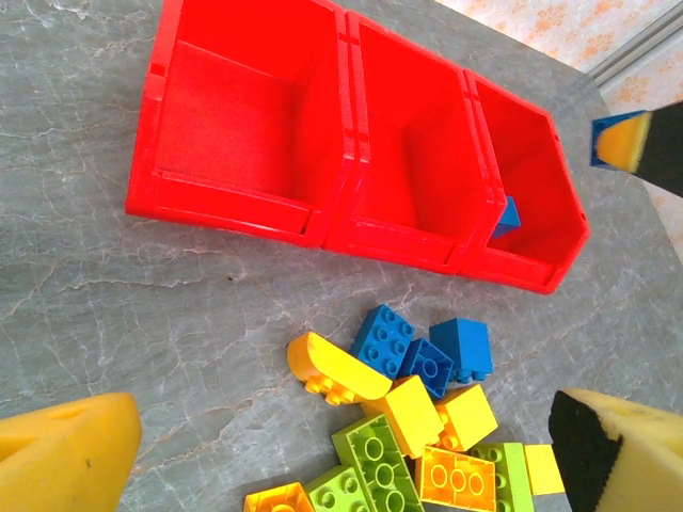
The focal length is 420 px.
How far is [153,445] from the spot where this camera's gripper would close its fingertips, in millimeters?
168

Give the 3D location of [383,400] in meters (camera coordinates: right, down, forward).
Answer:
(0.030, 0.090, 0.261)

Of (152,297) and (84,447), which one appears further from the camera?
(152,297)

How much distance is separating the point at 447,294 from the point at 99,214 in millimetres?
271

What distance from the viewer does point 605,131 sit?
26.4 centimetres

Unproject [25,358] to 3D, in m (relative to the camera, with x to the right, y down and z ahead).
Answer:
(-0.152, 0.050, 0.203)

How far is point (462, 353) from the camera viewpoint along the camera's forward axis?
304 millimetres

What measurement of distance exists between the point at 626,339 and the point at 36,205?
57.7cm

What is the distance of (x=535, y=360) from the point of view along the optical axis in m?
0.389

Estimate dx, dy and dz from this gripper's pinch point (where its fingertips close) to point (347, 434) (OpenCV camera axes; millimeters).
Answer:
(5, 70, 154)

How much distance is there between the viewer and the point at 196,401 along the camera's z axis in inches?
9.21

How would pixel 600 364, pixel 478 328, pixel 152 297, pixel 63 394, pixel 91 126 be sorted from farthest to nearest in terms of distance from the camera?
pixel 600 364
pixel 478 328
pixel 91 126
pixel 152 297
pixel 63 394

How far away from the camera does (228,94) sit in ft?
1.069

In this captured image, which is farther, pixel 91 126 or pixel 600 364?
pixel 600 364

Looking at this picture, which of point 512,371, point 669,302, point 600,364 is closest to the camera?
point 512,371

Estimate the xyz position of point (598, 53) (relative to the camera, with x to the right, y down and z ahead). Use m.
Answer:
(0.479, -0.372, 0.761)

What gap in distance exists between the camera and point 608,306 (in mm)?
490

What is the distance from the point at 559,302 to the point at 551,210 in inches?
4.32

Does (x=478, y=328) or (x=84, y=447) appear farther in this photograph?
(x=478, y=328)

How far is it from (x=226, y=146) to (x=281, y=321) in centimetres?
13.4

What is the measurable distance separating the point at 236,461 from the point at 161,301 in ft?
0.329

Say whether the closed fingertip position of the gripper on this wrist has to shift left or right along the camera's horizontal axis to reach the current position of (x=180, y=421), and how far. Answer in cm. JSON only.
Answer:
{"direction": "left", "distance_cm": 8.5}

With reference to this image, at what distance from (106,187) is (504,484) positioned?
32.3 cm

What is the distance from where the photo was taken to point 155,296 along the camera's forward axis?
0.803 ft

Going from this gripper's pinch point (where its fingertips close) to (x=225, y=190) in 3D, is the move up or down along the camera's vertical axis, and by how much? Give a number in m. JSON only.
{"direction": "up", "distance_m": 0.073}

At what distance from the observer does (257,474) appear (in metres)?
0.235

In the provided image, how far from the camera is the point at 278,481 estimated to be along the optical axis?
0.239 meters
